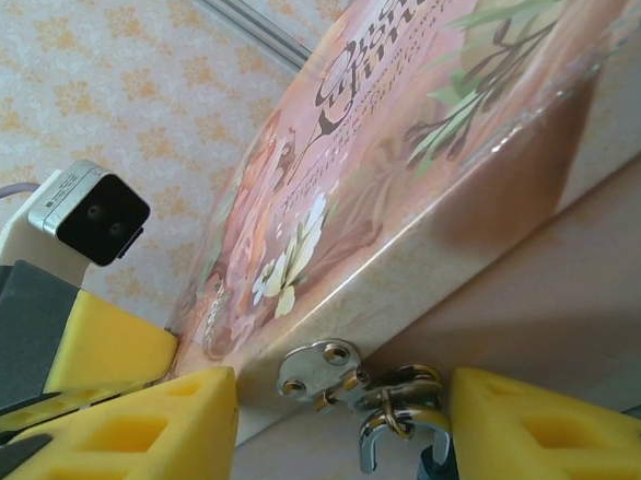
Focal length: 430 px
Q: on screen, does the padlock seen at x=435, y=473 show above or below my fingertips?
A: Below.
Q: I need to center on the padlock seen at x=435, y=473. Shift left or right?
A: Right.
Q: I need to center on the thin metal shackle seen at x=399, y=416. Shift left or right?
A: Right.
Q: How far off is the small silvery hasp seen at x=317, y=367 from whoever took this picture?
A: 3 inches.
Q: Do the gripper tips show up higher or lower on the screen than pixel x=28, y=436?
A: Higher.
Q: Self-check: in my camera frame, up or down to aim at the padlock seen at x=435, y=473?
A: Down.
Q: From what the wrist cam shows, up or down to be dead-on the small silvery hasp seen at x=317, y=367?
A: Up.
